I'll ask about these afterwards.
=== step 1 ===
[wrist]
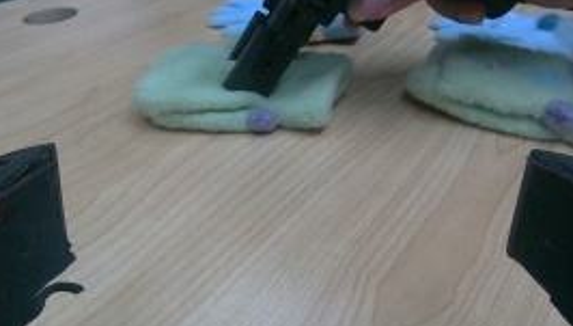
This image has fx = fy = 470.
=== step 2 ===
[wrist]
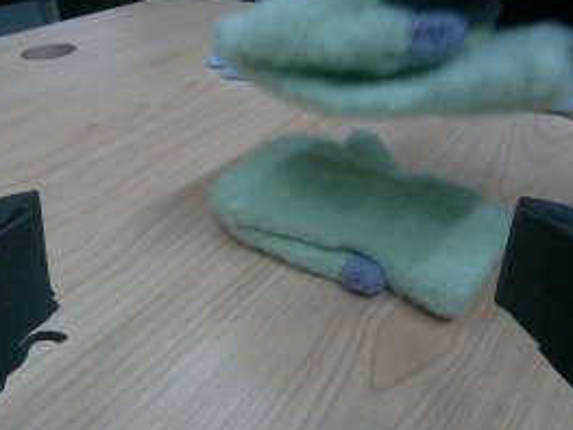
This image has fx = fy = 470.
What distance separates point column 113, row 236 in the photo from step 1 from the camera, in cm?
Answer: Approximately 18.3 cm
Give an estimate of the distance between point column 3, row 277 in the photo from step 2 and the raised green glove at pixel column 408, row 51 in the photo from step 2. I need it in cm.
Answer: Approximately 11.9 cm
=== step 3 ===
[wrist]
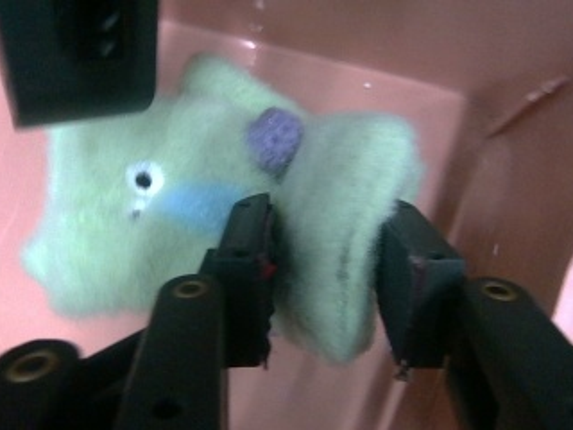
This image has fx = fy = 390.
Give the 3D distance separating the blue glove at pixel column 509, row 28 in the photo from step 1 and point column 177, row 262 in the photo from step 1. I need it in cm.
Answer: Approximately 28.8 cm
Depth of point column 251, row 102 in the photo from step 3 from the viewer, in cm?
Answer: Approximately 10.8 cm
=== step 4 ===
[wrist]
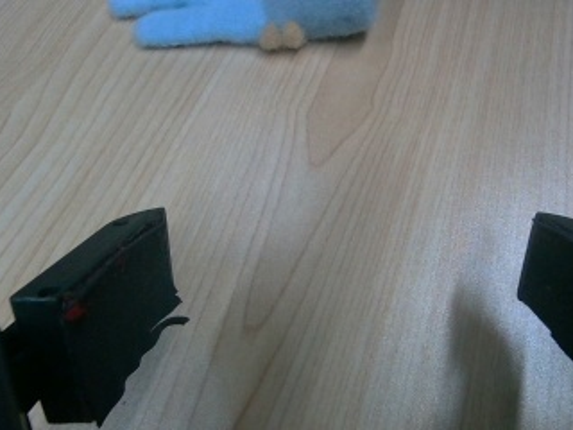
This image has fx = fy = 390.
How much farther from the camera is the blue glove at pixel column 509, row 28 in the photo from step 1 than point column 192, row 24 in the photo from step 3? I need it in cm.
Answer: 17.9 cm
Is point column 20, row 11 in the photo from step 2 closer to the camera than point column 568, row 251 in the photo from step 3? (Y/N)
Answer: N
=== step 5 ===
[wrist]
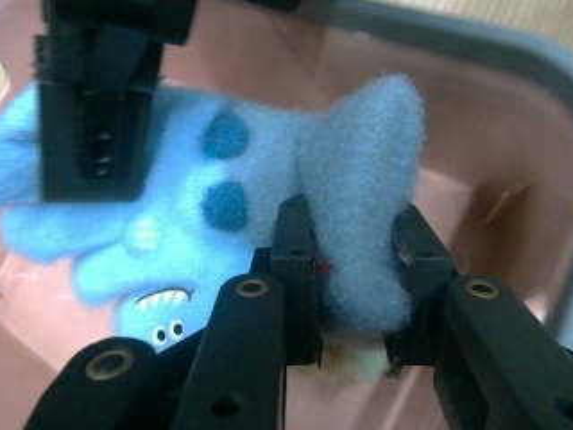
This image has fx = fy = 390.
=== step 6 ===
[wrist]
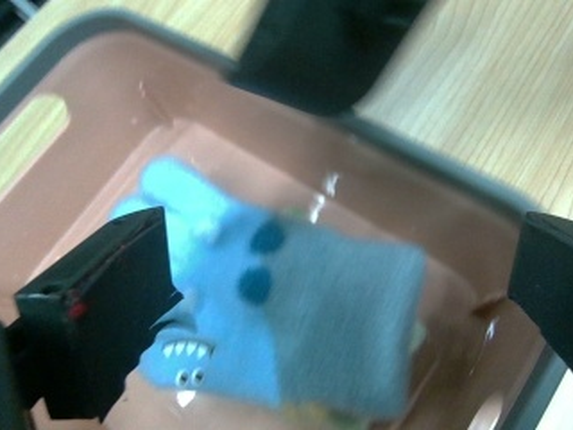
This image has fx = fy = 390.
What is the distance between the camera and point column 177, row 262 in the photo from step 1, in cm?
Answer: Approximately 17.2 cm
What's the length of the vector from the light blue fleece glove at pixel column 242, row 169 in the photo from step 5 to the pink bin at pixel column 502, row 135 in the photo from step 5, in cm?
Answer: Approximately 8.6 cm
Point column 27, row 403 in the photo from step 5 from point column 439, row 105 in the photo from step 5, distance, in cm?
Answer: Approximately 20.8 cm
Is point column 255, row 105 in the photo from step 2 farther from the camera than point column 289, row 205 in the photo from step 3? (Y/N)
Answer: Y
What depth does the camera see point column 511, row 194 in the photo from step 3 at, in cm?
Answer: Approximately 13.4 cm
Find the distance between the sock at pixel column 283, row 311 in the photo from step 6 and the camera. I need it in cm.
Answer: Approximately 14.2 cm
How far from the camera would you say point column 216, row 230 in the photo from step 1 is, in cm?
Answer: Approximately 18.7 cm
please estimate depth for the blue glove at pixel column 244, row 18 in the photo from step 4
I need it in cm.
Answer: Approximately 16.2 cm
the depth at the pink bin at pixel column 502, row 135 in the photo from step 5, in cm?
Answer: Approximately 12.3 cm
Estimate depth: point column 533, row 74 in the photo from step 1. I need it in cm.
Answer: Approximately 25.4 cm
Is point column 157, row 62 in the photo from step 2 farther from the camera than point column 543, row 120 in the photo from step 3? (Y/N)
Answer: Y
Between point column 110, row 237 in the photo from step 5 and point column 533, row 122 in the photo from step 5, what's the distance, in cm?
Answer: Approximately 13.3 cm
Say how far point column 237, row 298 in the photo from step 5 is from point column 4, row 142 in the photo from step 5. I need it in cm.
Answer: Approximately 7.4 cm
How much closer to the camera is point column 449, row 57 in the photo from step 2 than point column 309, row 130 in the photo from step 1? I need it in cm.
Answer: 11.1 cm
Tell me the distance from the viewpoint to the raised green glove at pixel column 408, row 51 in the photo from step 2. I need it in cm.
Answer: Approximately 13.8 cm
